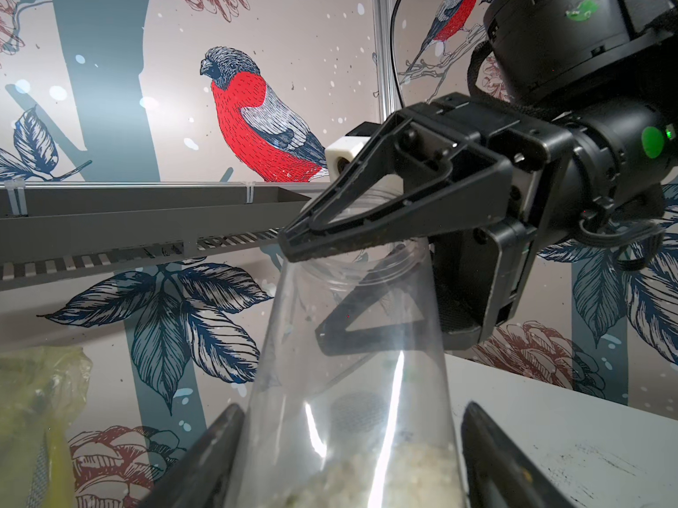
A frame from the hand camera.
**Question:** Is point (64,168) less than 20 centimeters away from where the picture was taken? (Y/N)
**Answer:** N

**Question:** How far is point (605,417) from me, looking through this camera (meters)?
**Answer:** 0.493 meters

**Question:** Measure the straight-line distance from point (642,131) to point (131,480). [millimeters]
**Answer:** 675 millimeters

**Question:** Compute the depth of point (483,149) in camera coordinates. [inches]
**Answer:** 3.9 inches

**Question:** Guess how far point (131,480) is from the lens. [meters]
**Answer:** 0.466 meters

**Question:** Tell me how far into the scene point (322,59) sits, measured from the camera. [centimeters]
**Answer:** 69.6 centimeters

